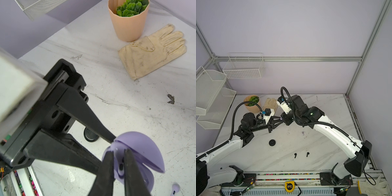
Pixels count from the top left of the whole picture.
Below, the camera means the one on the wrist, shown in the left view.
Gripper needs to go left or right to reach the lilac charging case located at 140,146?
right
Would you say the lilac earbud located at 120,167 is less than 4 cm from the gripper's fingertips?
Yes
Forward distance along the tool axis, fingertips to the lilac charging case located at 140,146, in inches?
0.4
